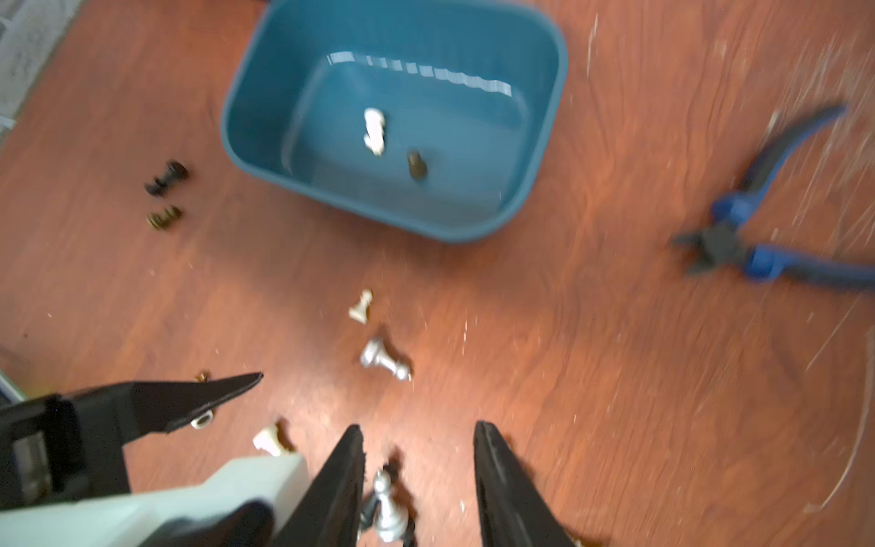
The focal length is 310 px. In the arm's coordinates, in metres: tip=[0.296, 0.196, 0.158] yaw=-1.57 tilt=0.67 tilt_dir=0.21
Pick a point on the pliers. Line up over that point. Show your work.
Pliers: pixel (764, 263)
Where the gripper would land: (456, 377)
Gap right in the image ≈ 0.199 m
Gap up in the image ≈ 0.075 m
Image right, in the arm's axes = (cos(yaw), sin(yaw)) = (cos(-1.57), sin(-1.57)) = (0.001, -1.000)
Image up, in the arm's axes = (-sin(yaw), cos(yaw)) = (1.000, 0.001)
Move = gap right * image right + gap up * image up = 0.199 * (0.001, -1.000) + 0.075 * (1.000, 0.001) = (0.075, -0.199) m
Target = tip + move = (0.296, 0.196) + (0.075, -0.199) = (0.371, -0.003) m
Length of the move = sqrt(0.075^2 + (-0.199)^2) = 0.213 m
Lined up already (within 0.02 m)? 0.213 >= 0.02, so no
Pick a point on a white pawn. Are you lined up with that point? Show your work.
White pawn: pixel (360, 310)
Where the gripper would land: (456, 377)
Gap right in the image ≈ -0.080 m
Gap up in the image ≈ 0.048 m
Image right, in the arm's axes = (cos(yaw), sin(yaw)) = (cos(-1.57), sin(-1.57)) = (0.001, -1.000)
Image up, in the arm's axes = (-sin(yaw), cos(yaw)) = (1.000, 0.001)
Move = gap right * image right + gap up * image up = -0.080 * (0.001, -1.000) + 0.048 * (1.000, 0.001) = (0.048, 0.080) m
Target = tip + move = (0.296, 0.196) + (0.048, 0.080) = (0.344, 0.276) m
Length of the move = sqrt(0.048^2 + 0.080^2) = 0.093 m
Lined up (within 0.02 m)? 0.093 >= 0.02, so no
